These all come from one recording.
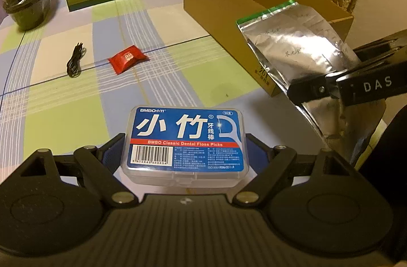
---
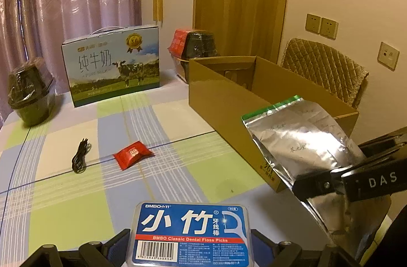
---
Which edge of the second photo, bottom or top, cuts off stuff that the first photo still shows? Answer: Bottom
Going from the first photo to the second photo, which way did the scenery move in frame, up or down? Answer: Down
